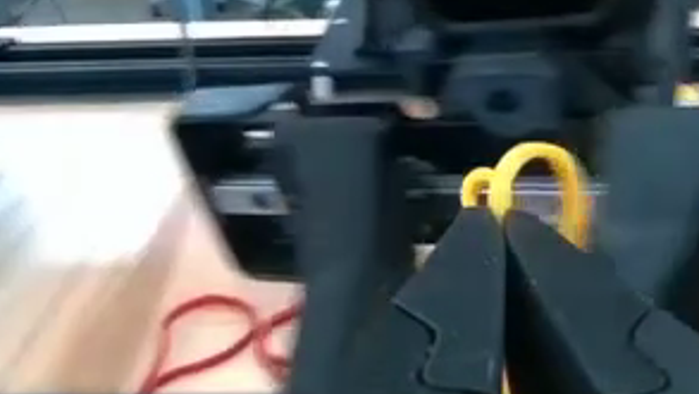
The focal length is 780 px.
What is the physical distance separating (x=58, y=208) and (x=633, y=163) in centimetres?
37.1

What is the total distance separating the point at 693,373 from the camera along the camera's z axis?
0.201ft

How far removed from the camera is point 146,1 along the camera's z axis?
283.0 centimetres

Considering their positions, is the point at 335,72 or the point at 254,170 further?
the point at 335,72

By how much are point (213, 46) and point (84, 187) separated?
0.627 ft

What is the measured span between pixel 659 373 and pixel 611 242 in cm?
6.9

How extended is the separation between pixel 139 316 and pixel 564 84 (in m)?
0.240

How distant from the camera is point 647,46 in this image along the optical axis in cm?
17.3

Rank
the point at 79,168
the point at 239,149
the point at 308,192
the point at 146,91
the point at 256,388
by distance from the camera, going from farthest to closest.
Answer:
the point at 146,91 > the point at 79,168 > the point at 256,388 > the point at 239,149 > the point at 308,192

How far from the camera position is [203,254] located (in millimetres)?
385

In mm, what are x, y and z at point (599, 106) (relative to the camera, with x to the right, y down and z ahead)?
(55, -20, 164)

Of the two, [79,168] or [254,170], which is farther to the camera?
[79,168]

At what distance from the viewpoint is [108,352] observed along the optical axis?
0.329 m

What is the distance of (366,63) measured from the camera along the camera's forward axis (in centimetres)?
54.6

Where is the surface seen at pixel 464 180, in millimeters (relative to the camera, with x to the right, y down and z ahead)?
(26, -4, 175)

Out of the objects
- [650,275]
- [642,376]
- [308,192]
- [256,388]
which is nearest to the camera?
[642,376]

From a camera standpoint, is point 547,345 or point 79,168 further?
point 79,168

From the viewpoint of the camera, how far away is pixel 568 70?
164 mm

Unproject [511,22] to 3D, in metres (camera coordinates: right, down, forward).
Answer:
(0.036, -0.039, 0.167)

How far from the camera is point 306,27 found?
26.01 inches

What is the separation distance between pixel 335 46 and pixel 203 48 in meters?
0.105

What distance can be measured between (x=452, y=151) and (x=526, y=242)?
3.33 inches

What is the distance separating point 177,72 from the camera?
574mm
